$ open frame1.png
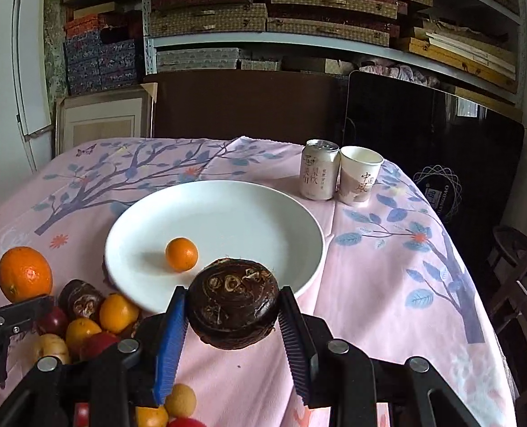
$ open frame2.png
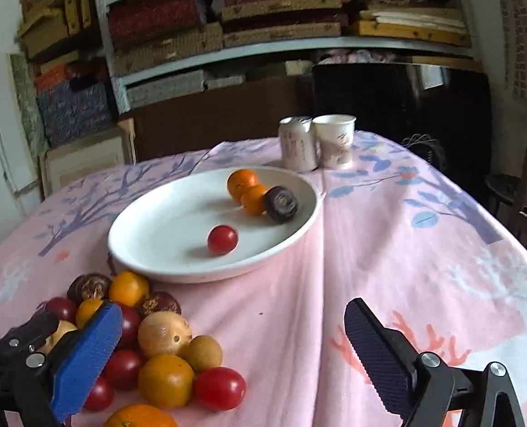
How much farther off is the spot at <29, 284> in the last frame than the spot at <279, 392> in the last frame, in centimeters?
~12.4 cm
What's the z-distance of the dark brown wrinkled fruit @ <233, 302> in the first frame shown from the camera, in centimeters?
~10.7 cm
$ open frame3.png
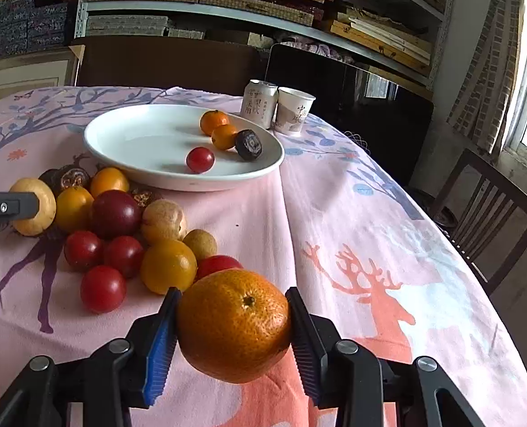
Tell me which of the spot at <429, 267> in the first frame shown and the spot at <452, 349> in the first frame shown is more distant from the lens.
The spot at <429, 267> in the first frame shown
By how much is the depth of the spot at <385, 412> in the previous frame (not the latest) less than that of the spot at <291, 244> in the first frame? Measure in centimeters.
22.1 cm
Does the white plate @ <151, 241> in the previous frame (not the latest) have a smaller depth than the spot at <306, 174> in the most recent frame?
Yes
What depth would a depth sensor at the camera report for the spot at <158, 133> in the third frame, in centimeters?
~37.6 cm
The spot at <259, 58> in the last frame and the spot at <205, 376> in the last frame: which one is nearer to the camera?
The spot at <205, 376> in the last frame
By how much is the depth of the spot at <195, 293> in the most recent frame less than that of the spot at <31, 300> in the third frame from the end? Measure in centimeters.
3.1 cm
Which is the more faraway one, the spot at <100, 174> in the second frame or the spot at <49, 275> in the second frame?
The spot at <100, 174> in the second frame
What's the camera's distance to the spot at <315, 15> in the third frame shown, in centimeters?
~111.7 cm
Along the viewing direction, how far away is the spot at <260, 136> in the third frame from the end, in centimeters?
~120.6 cm
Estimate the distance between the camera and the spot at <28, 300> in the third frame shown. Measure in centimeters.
~12.9 cm
